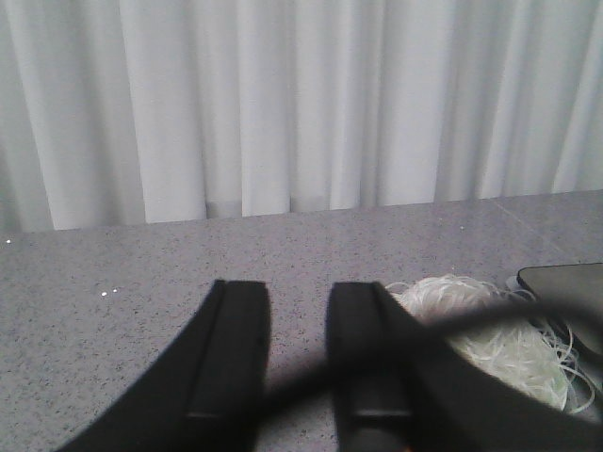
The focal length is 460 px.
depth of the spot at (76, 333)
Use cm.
around 47.5 centimeters
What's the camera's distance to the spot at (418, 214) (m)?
around 0.736 meters
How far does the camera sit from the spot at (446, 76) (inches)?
around 27.4 inches
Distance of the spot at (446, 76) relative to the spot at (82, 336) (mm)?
around 590 millimeters
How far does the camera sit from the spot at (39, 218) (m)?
around 0.717 meters
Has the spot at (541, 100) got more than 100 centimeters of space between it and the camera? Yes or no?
no
